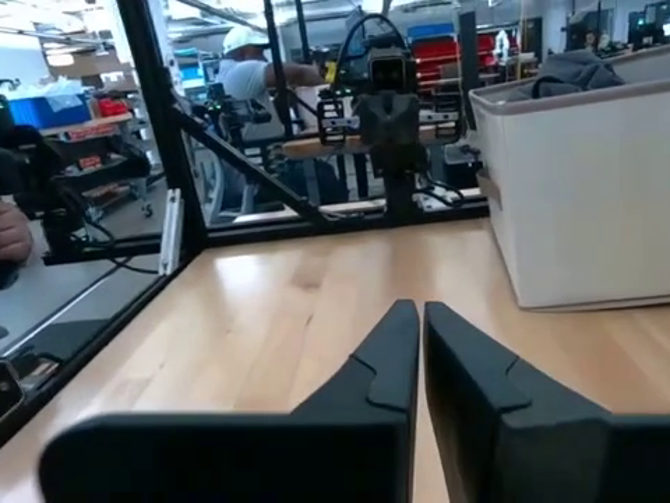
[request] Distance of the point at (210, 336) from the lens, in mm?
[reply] Estimated at 510 millimeters.
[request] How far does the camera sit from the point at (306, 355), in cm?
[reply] It's 44.0 centimeters away.
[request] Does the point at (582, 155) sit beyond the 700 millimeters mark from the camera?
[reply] no
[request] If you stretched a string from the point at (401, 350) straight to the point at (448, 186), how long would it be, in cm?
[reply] 74.3 centimeters or so.
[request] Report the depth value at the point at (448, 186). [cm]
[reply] Somewhere near 78.4 centimeters.
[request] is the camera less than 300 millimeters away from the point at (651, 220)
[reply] no
